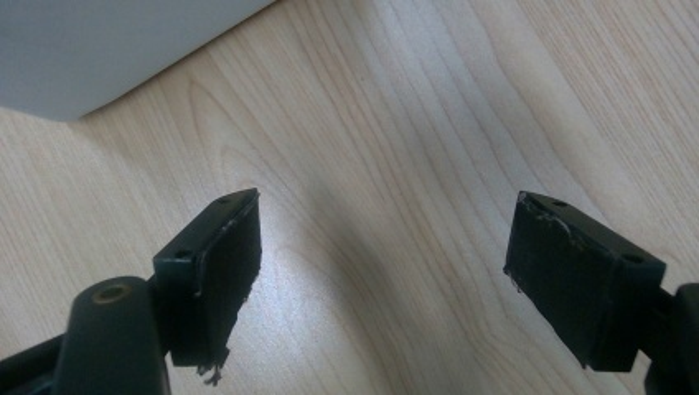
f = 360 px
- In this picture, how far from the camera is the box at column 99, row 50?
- about 11.3 centimeters
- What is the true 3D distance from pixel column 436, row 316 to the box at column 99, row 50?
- about 14.8 centimeters
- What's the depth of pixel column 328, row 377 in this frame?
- about 13.7 centimeters
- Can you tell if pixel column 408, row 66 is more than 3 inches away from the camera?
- yep
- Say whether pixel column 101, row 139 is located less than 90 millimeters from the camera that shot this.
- nope
